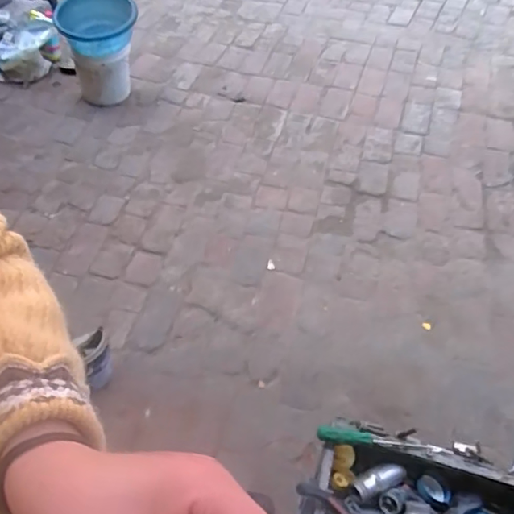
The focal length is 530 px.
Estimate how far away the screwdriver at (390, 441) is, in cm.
66.8
